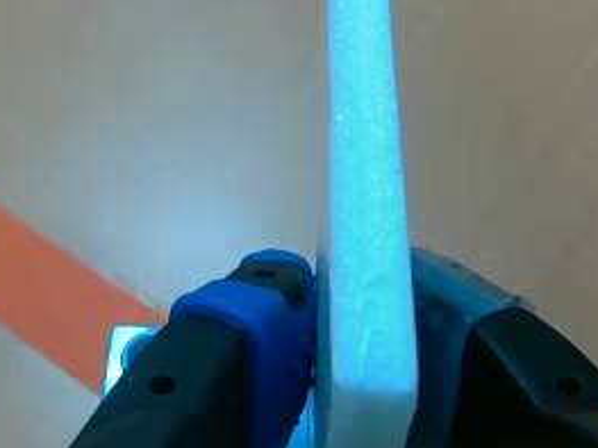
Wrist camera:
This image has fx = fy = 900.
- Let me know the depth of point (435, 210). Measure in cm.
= 16.8
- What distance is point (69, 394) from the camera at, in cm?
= 15.0
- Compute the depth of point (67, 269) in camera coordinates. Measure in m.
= 0.165
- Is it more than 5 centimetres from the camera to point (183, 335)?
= yep
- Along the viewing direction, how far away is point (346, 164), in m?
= 0.091
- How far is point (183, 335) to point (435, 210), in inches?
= 3.2
